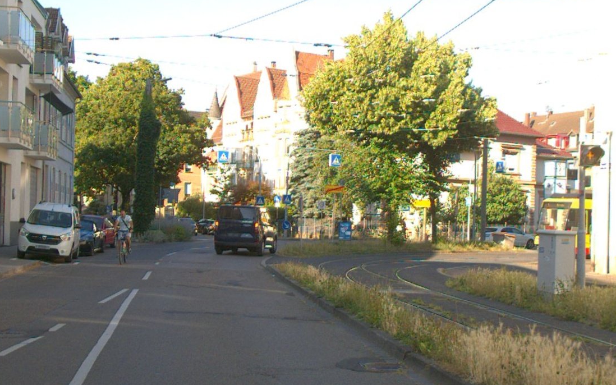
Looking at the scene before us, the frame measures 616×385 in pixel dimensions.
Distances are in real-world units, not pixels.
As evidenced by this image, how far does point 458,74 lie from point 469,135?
15.2ft

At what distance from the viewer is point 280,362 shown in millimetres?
10173

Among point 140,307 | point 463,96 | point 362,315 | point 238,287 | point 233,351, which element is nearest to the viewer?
point 233,351

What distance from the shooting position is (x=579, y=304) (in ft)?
51.5

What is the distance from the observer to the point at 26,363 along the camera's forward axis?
9493mm

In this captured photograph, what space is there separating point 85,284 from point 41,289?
1.45 metres

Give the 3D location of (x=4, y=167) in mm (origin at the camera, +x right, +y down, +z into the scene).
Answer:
(-11949, -947, 35106)

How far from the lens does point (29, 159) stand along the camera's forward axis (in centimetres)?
3893

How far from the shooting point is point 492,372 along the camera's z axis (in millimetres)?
8084

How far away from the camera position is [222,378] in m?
8.95

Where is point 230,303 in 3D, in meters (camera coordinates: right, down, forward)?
(-1.45, 1.98, 16.77)

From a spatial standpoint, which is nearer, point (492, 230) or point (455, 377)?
point (455, 377)

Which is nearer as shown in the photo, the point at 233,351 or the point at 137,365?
the point at 137,365

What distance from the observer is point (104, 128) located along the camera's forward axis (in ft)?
236

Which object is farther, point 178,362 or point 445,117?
point 445,117

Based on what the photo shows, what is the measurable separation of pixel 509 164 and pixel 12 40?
172 feet

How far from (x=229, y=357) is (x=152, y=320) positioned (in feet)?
12.0

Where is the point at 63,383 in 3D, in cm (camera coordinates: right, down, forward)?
(-230, 172, 840)

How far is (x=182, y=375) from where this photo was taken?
9.04m

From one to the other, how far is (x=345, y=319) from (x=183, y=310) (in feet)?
8.92

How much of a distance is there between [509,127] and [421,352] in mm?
67778

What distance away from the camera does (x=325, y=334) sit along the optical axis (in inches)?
501

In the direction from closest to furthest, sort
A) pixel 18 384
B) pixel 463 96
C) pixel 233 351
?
pixel 18 384 → pixel 233 351 → pixel 463 96
